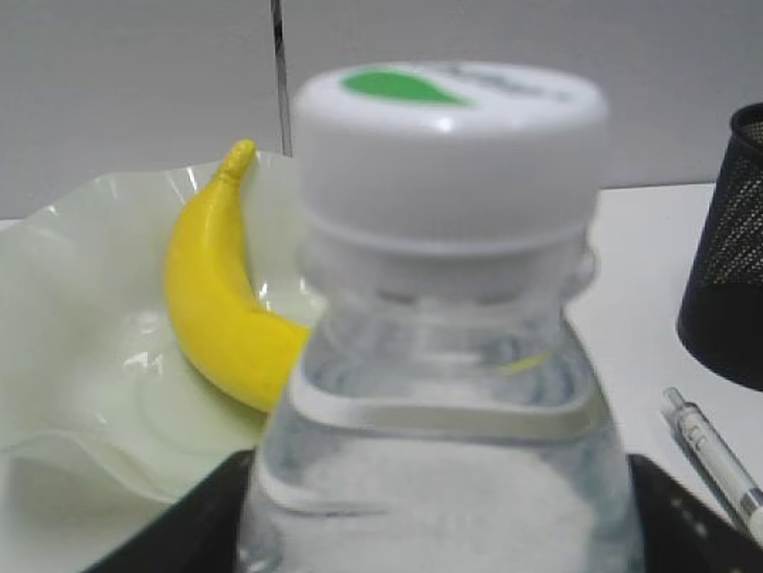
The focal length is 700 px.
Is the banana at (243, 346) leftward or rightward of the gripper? Left
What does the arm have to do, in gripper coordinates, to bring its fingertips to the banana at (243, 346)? 6.8 cm left, then 2.6 cm down, then 13.2 cm forward
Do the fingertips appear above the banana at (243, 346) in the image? No
